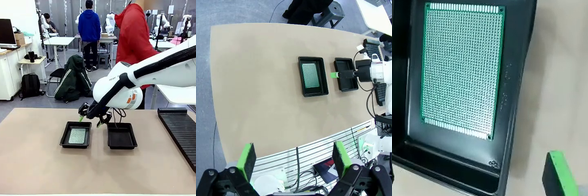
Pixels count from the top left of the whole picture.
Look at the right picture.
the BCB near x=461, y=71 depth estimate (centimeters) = 25.9
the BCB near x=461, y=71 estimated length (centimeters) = 12.2
